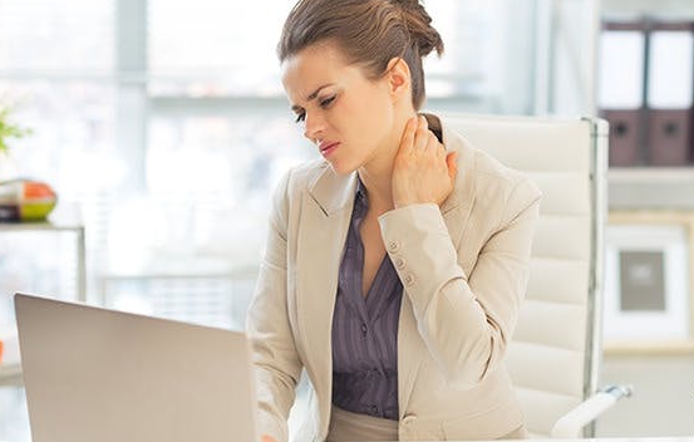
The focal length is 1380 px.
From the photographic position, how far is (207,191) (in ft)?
11.7

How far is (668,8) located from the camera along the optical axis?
3.50 metres

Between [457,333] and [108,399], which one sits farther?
[457,333]

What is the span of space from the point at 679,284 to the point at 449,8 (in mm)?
911

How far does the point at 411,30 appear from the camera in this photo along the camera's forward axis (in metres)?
1.98

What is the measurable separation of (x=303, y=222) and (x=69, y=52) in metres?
1.63

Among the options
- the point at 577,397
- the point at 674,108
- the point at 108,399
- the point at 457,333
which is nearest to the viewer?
the point at 108,399

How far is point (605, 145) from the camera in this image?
2.36 meters

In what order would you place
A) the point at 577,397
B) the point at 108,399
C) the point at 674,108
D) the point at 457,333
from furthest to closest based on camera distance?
the point at 674,108, the point at 577,397, the point at 457,333, the point at 108,399

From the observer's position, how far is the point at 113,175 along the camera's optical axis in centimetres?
353

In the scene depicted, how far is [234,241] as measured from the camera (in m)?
3.54

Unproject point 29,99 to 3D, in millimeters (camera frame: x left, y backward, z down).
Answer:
(798, -3477, -304)

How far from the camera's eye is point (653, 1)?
11.5 ft

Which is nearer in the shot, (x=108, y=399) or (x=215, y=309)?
(x=108, y=399)

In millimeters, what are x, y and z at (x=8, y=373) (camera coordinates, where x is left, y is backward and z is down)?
(631, -2568, 284)

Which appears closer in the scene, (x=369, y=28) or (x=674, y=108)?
(x=369, y=28)

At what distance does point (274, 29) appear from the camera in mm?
3515

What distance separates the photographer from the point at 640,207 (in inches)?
139

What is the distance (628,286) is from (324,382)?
160cm

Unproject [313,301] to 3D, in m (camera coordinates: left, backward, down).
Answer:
(0.05, -1.97, 0.12)

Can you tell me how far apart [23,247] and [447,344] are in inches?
77.3

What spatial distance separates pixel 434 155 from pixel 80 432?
692mm

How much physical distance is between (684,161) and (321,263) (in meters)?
1.53
